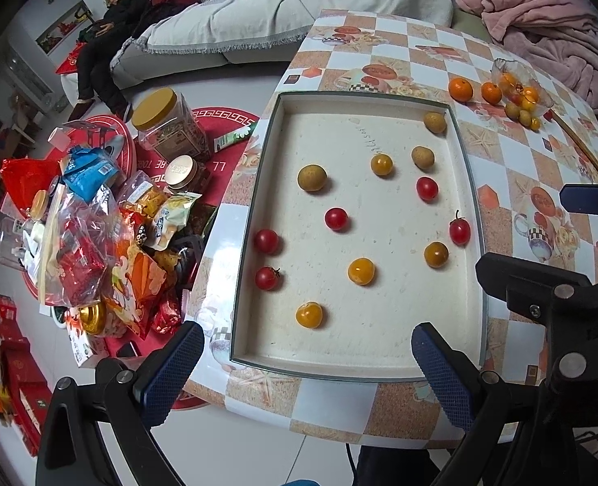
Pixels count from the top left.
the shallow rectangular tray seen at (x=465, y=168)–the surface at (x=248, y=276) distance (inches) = 9.3
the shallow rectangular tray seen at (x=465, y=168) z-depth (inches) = 8.1
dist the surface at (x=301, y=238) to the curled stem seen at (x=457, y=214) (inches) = 6.4
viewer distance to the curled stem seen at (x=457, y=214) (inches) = 8.7
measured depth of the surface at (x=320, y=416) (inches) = 7.1
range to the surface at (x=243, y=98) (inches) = 43.7
